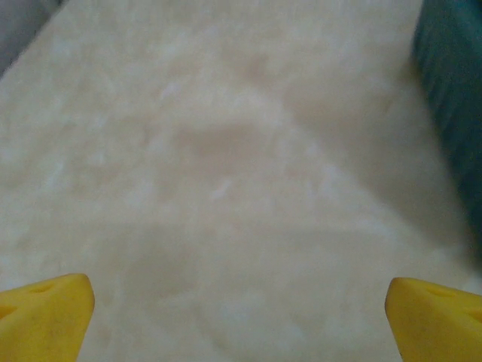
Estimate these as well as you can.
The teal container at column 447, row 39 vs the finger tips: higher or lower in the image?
Higher.
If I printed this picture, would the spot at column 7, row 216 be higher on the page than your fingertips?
Yes.
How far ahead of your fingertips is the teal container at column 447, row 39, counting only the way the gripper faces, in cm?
About 9.7 cm.
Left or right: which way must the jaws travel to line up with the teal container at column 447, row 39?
Right.
